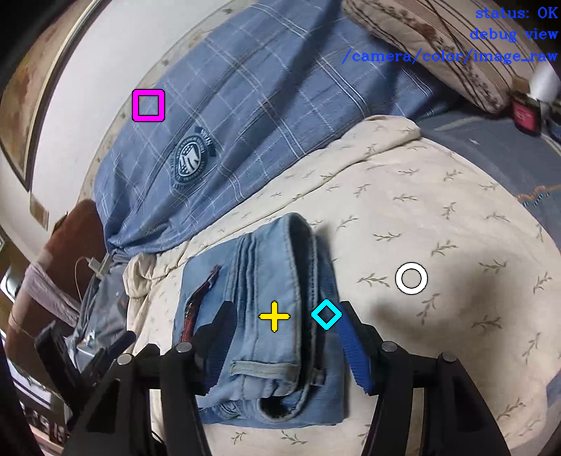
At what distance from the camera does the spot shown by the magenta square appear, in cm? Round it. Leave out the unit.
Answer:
42
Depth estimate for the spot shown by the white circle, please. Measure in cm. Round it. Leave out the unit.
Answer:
15
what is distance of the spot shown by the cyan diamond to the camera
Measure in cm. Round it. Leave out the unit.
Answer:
17
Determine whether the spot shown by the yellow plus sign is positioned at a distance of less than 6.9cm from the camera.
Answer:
No
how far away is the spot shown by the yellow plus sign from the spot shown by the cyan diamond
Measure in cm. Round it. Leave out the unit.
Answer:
4
